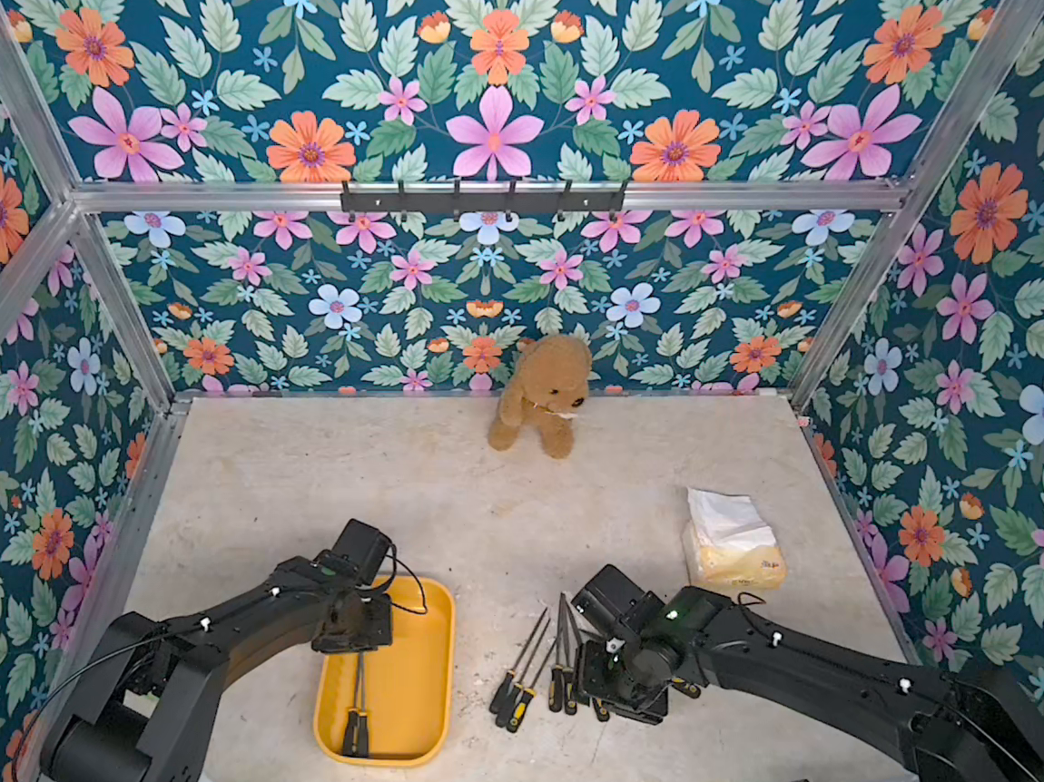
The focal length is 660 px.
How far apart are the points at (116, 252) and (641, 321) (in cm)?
86.3
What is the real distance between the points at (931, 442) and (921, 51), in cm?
50.6
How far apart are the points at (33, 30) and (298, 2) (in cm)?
32.6
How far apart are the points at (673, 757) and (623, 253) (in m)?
0.73
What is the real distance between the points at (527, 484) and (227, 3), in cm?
76.8
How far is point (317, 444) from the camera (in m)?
1.16
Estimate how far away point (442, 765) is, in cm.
83.5
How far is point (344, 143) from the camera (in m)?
0.90
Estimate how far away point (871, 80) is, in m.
0.85
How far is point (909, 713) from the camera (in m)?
0.46
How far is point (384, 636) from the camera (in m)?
0.82
